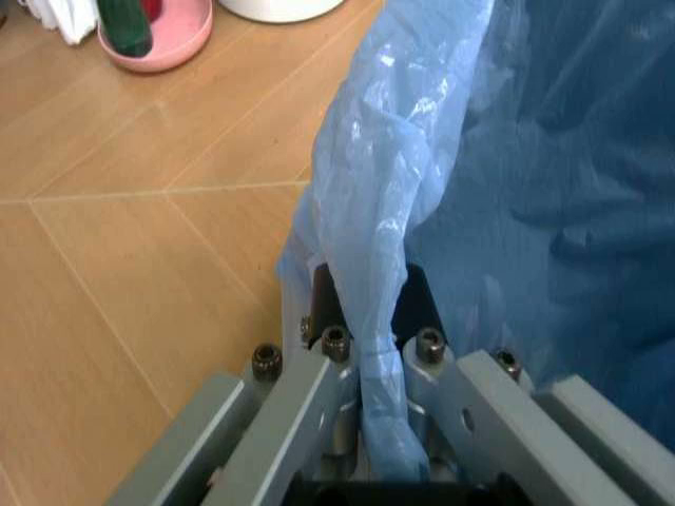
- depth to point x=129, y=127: 56 cm
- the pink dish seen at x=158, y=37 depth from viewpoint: 64 cm
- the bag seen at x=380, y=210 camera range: 9 cm
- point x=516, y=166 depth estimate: 20 cm
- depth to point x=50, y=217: 48 cm
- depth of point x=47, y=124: 56 cm
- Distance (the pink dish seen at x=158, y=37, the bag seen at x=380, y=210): 71 cm
